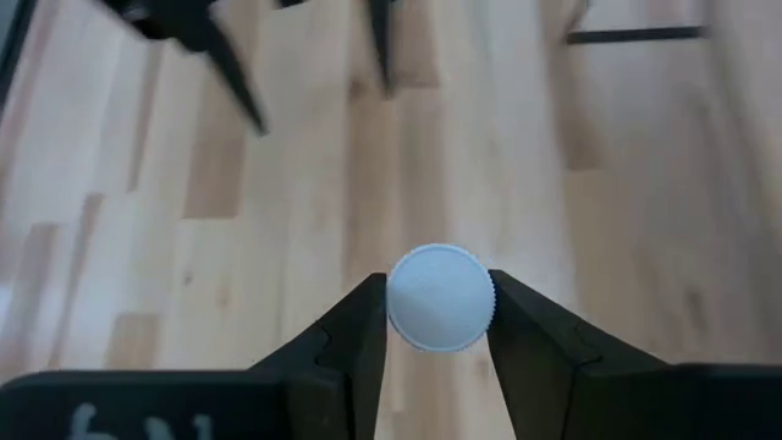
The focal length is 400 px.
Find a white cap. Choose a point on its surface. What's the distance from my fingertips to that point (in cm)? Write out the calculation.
Where the fingertips would meet: pixel (434, 289), depth ≈ 10.9 cm
White cap: pixel (441, 286), depth ≈ 9.9 cm
Ahead = object depth - fingertip depth = 9.9 - 10.9 = -1.0 cm
Right of the fingertips ≈ 0.1 cm
Down from the fingertips ≈ -0.2 cm
Straight-line distance = √(ahead² + right² + down²) = √((-1.0)² + 0.1² + (-0.2)²) = 1.0 cm
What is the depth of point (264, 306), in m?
0.299
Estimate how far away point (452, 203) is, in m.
0.316
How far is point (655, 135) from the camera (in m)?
0.325
